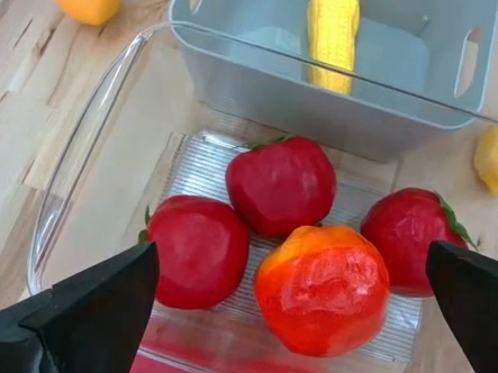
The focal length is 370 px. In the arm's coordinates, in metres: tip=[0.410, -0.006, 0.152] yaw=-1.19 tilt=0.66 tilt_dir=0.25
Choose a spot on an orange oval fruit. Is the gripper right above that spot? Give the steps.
Orange oval fruit: at (322, 275)
Spot straight below the gripper: (264, 283)
Error right in the picture ≈ 0.028 m
Error up in the picture ≈ 0.003 m
Picture right, in the arm's axes = (cos(yaw), sin(yaw)) = (cos(-1.19), sin(-1.19)) = (0.372, -0.928)
Picture up, in the arm's axes = (-sin(yaw), cos(yaw)) = (0.928, 0.372)
Move = error right · picture right + error up · picture up = 0.028 · (0.372, -0.928) + 0.003 · (0.928, 0.372) = (0.013, -0.025) m
Target = tip + move = (0.410, -0.006) + (0.013, -0.025) = (0.423, -0.031) m
Distance to move = √(0.013² + (-0.025)²) = 0.028 m
Lined up (within 0.02 m)? 0.028 ≥ 0.02, so no
